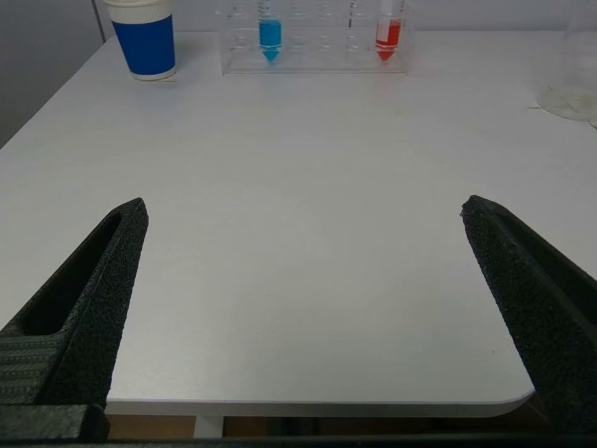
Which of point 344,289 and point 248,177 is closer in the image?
point 344,289

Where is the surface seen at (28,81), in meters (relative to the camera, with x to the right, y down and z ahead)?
(-0.518, -0.273, 0.734)

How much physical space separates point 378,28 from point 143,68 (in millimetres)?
302

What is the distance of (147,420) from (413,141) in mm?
333

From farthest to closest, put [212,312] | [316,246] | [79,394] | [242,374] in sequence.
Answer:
[316,246] > [212,312] > [242,374] > [79,394]

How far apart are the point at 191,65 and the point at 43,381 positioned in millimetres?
555

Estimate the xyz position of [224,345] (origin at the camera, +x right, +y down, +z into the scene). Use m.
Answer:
(-0.044, 0.071, 0.235)

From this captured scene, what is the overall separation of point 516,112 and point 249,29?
1.125 feet

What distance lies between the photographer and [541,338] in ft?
0.283

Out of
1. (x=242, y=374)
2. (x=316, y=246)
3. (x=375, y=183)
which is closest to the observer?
(x=242, y=374)

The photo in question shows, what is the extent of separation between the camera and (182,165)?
0.367 meters

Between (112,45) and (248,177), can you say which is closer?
(248,177)

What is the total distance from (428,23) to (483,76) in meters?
0.194

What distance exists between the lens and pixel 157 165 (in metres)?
0.366

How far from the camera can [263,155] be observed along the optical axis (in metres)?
0.380

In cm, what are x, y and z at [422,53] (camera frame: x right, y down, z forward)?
(17.9, -24.7, 58.5)

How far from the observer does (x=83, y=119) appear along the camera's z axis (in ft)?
1.404

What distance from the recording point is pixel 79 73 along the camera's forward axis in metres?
0.521

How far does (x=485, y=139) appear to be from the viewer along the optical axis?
409mm

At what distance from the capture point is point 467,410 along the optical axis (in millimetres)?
215

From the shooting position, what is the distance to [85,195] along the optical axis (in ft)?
1.088

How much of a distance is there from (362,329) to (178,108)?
332mm

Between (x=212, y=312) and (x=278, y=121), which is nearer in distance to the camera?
(x=212, y=312)
